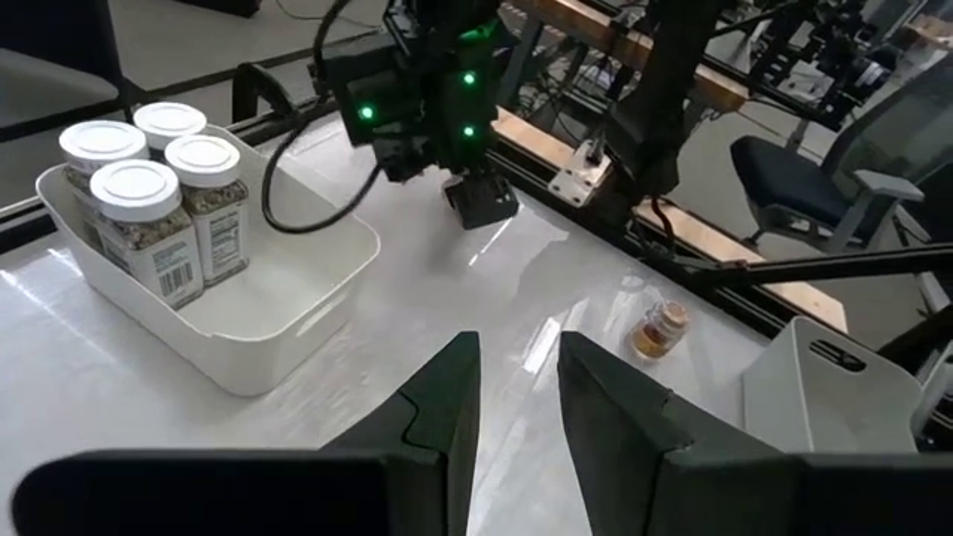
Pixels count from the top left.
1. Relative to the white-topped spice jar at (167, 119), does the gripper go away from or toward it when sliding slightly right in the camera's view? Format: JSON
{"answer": "away from"}
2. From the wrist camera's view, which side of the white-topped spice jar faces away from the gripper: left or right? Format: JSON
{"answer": "left"}
